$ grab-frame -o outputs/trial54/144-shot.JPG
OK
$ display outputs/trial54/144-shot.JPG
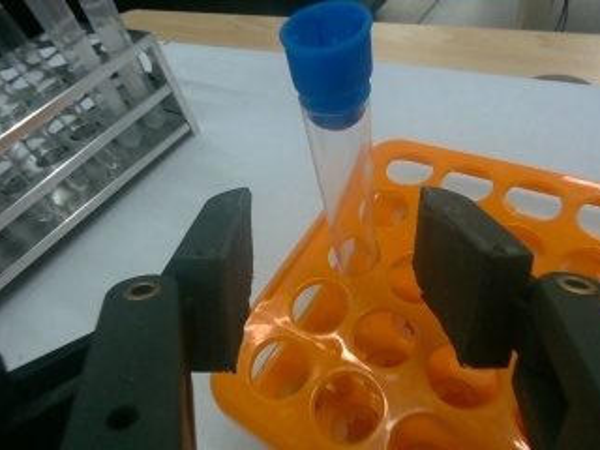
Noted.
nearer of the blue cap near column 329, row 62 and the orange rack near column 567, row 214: The blue cap.
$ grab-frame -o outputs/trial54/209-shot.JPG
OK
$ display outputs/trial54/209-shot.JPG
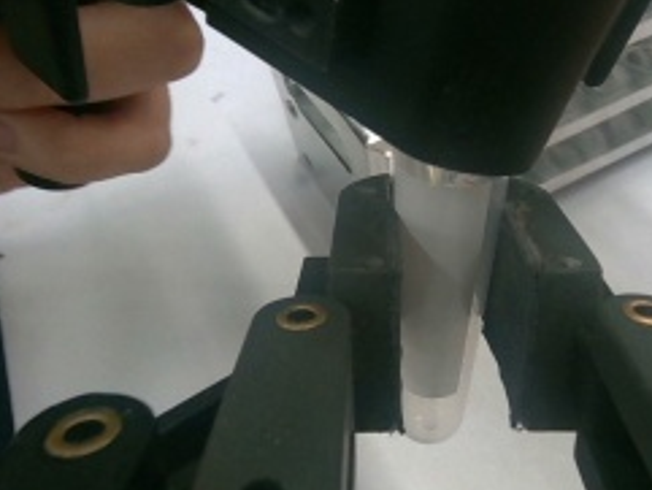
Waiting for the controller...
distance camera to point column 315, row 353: 7cm.
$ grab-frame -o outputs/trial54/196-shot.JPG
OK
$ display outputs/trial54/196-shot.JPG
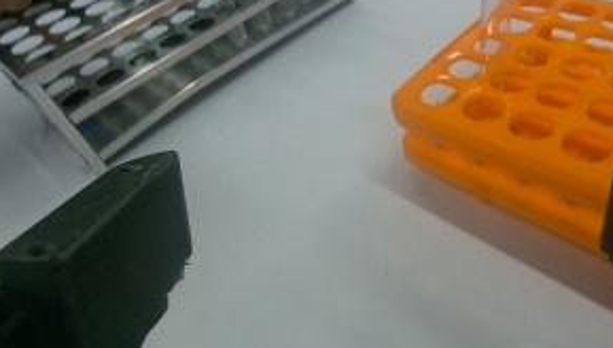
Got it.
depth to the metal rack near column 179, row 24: 32cm.
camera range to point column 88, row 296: 7cm.
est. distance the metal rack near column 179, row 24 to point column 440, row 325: 26cm.
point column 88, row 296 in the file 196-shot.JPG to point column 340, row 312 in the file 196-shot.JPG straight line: 14cm.
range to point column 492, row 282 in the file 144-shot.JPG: 7cm.
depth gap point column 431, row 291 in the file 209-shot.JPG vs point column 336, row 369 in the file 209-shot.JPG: 3cm.
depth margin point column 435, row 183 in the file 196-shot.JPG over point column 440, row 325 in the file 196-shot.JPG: 5cm.
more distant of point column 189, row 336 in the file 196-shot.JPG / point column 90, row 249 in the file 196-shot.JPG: Point column 189, row 336 in the file 196-shot.JPG.
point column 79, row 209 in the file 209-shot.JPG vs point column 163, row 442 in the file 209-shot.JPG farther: Point column 79, row 209 in the file 209-shot.JPG.
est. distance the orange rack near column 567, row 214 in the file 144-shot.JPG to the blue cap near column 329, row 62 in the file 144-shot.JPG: 11cm.
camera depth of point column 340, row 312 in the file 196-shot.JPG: 20cm.
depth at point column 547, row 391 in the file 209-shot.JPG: 8cm.
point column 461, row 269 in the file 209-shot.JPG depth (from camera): 9cm.
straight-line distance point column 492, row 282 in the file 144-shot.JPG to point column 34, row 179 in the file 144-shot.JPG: 23cm.
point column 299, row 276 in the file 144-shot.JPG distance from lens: 14cm.
